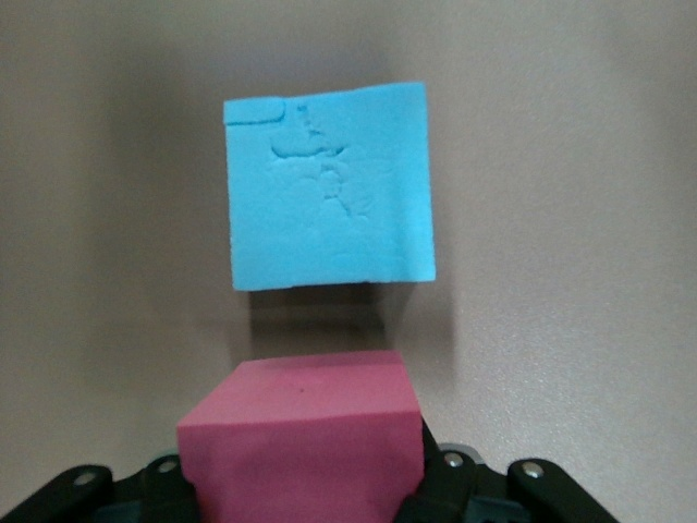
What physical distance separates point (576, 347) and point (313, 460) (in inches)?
4.84

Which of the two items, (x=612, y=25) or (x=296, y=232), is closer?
(x=296, y=232)

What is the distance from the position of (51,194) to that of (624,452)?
0.281 metres

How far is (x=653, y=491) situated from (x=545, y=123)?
0.154m

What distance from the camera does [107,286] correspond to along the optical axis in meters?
0.200

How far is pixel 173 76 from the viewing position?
7.64 inches

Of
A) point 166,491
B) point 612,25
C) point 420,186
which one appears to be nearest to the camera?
point 166,491

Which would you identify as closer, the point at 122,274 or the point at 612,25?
the point at 612,25

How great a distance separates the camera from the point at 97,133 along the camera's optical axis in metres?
0.200

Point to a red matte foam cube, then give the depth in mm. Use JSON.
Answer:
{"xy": [302, 441], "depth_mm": 98}

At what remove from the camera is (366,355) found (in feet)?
0.544

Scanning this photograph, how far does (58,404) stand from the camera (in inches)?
8.02

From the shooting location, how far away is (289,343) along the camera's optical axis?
0.186 metres

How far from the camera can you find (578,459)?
0.170 meters

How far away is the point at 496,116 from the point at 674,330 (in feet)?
0.364

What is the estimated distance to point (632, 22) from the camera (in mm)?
166

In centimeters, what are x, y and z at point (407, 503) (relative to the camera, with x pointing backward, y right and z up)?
(-8.9, 1.2, -5.1)

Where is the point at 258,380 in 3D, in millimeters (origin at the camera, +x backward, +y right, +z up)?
(-131, -29, -37)
